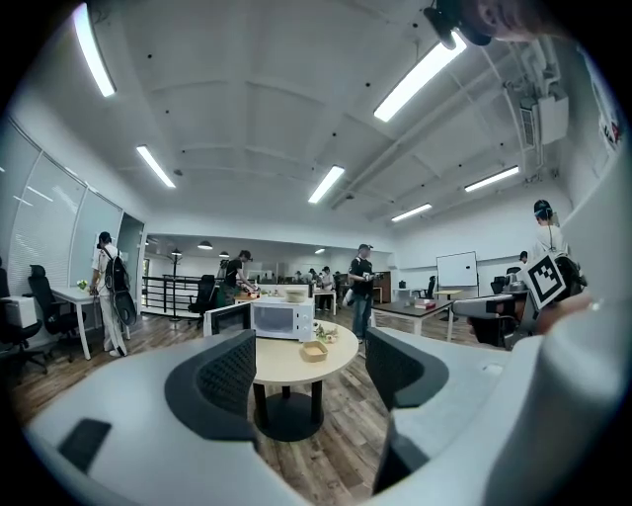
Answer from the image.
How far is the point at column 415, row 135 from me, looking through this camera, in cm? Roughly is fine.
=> The point at column 415, row 135 sits about 196 cm away.
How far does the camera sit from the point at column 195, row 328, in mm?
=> Somewhere near 2549 mm.
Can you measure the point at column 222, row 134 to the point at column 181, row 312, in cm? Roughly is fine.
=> Straight line: 443 cm.
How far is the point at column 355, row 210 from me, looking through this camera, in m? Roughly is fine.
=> Estimated at 4.97 m.
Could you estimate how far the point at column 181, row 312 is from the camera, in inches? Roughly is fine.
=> 121 in, roughly.
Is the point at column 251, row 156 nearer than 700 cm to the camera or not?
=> Yes
